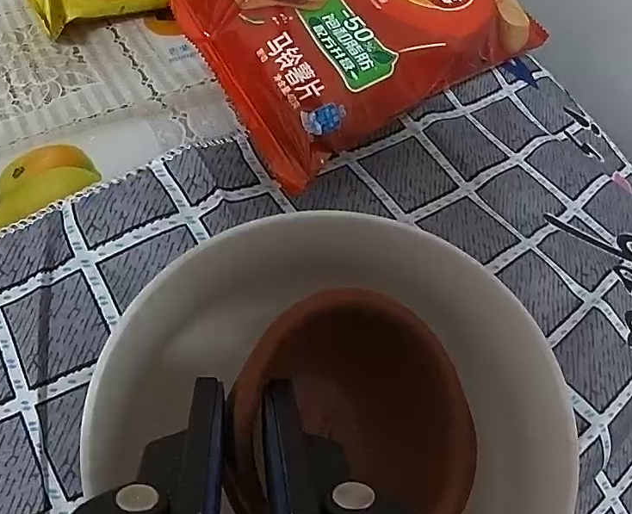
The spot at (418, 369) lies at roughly 13.7 cm from the camera.
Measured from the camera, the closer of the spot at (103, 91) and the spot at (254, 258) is the spot at (254, 258).
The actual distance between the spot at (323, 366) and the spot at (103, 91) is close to 17.6 cm.
